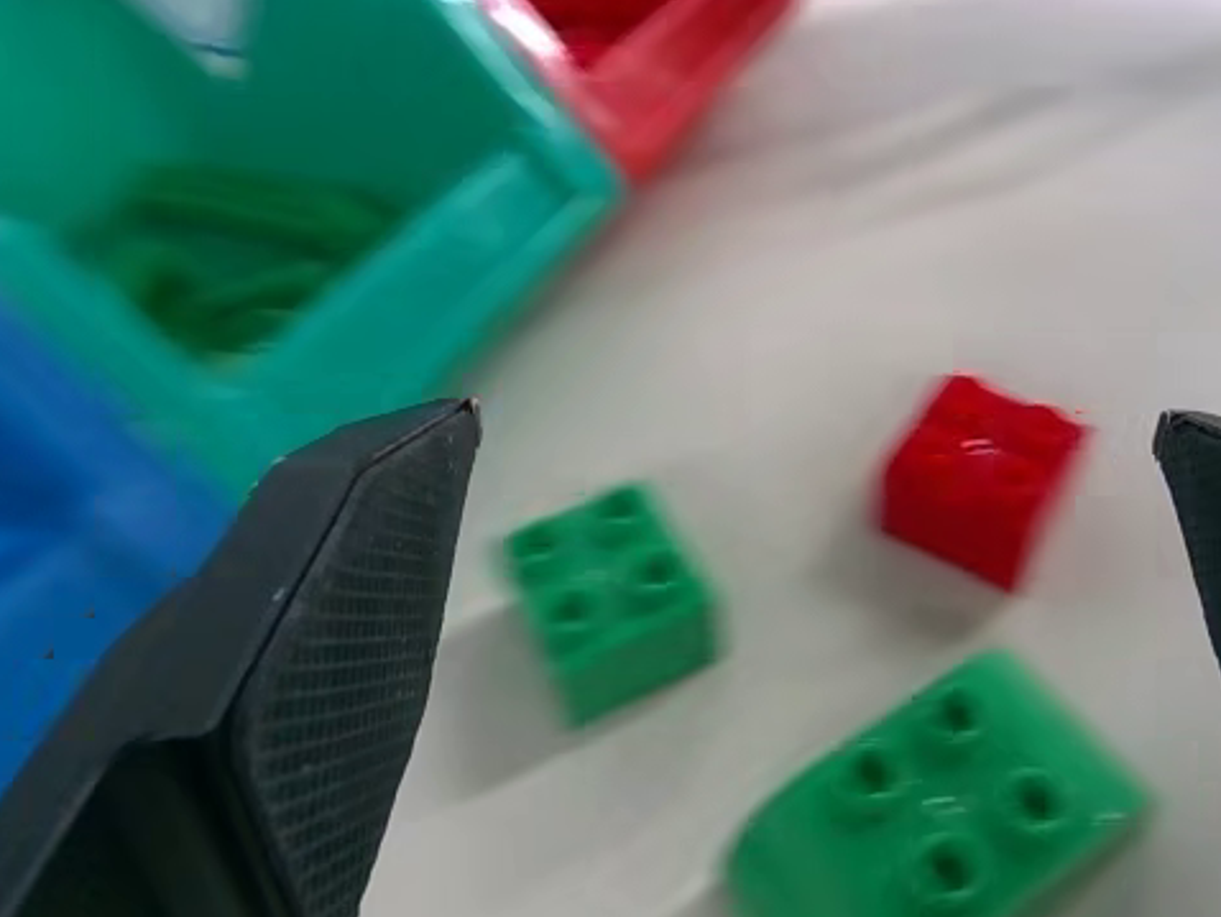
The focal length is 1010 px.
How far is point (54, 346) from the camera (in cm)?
15.4
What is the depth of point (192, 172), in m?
0.279
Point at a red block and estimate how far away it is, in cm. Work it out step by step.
Location: (979, 468)
Edge pixels: (937, 556), (1009, 398)
Size in pixels = √((1009 - 937)² + (556 - 398)²) = 174 px
True size ≈ 3.5 cm
Distance = focal length × true size / size in pixels = 1010 × 3.5 / 174 = 20.3 cm
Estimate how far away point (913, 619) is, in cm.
17.9
